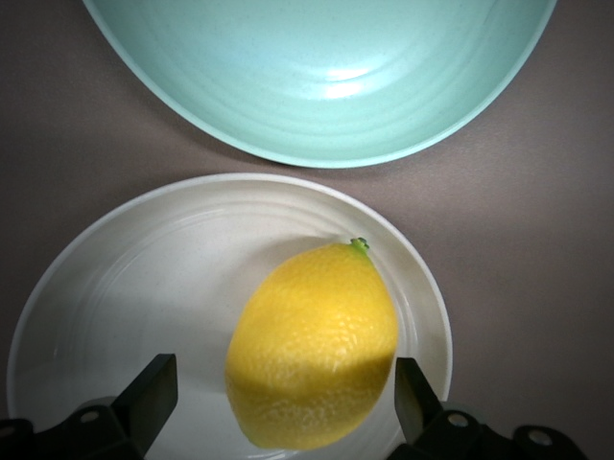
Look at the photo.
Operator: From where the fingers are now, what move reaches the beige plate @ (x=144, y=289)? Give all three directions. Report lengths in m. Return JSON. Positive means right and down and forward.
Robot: {"right_m": -0.067, "down_m": -0.036, "forward_m": 0.011}
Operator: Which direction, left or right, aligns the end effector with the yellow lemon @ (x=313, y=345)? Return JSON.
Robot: {"value": "right"}
